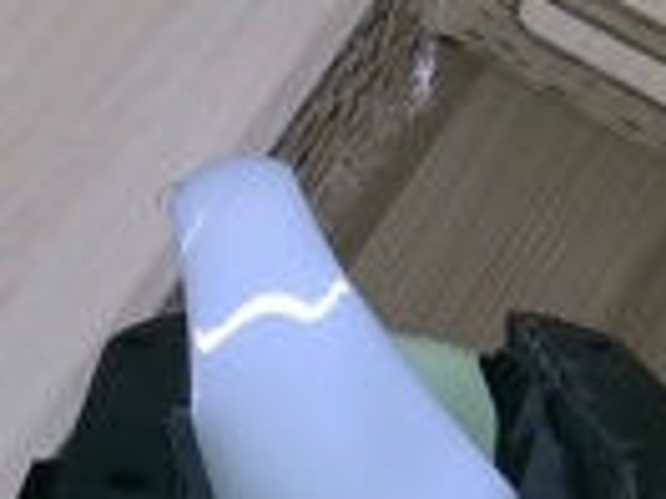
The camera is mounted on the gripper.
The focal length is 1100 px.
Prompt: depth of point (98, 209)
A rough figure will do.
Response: The camera is 17 in from point (98, 209).

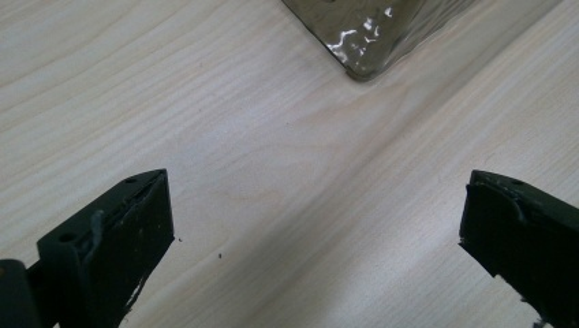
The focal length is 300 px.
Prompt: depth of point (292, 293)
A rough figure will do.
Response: The camera is 5 in from point (292, 293).

